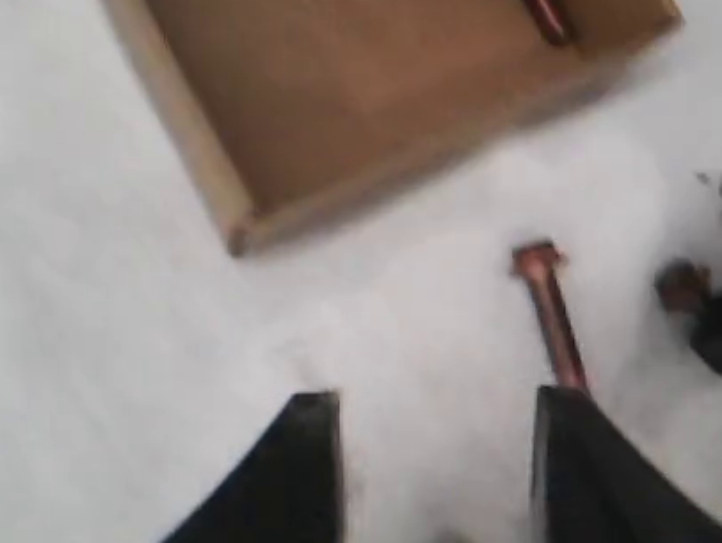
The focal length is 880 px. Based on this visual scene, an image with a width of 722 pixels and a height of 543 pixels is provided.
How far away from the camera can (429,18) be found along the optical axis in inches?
10.59

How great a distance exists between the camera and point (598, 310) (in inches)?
10.20

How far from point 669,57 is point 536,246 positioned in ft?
0.271

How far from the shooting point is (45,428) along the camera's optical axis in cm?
22.8

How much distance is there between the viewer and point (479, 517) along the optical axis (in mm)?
246

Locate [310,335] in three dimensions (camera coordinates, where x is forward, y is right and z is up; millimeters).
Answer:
(243, -14, -17)

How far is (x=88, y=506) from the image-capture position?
8.96 inches

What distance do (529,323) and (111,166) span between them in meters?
0.124

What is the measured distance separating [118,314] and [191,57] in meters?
0.075

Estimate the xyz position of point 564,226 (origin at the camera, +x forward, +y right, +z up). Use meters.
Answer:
(0.261, 0.061, 0.013)

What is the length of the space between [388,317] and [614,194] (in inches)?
3.20

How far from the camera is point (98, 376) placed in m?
0.231

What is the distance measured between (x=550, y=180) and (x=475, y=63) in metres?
0.045

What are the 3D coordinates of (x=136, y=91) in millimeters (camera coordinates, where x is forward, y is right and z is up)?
(242, -61, 49)

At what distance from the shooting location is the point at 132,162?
23.9 cm

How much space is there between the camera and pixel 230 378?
0.237 metres

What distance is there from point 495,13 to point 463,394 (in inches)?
4.75

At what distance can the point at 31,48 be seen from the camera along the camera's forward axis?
0.238 meters
